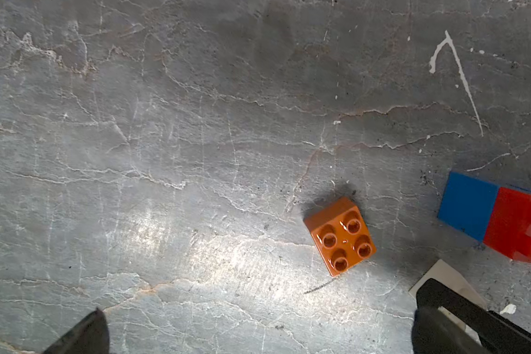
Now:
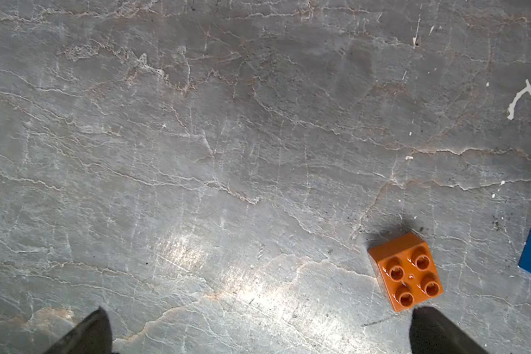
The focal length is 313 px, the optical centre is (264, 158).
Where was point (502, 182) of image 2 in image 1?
[427, 136]
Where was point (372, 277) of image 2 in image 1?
[311, 245]
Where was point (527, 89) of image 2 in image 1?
[446, 40]
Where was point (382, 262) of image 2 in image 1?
[316, 231]
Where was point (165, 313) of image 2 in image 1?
hidden
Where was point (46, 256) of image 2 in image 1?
out of view
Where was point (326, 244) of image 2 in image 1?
[261, 220]
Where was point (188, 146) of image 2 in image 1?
[97, 135]
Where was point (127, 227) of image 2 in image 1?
[41, 233]
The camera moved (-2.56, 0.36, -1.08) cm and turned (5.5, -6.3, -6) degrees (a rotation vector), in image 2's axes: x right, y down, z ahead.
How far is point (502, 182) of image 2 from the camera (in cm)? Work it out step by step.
Same point in image 1: (427, 136)
Lens distortion: small
Without the rotation = (427, 136) rotated by (-5.5, 6.3, 6) degrees = (474, 186)
Disparity in x = 474 - 502 = -28 px
Pixels from centre = 474 - 264 = 210 px
Depth = (focal length * move right - pixels from centre * move ahead) / disparity = (313 * (-2.56) - 210 * (-1.08)) / (-28) = (-801.28 - (-226.8)) / (-28) = -574.48 / (-28) = 20.5 cm
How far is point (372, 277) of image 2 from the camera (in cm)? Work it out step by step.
Same point in image 1: (311, 245)
Lens distortion: small, but non-square pixels can throw off triangulation
Depth ~ 20.5 cm
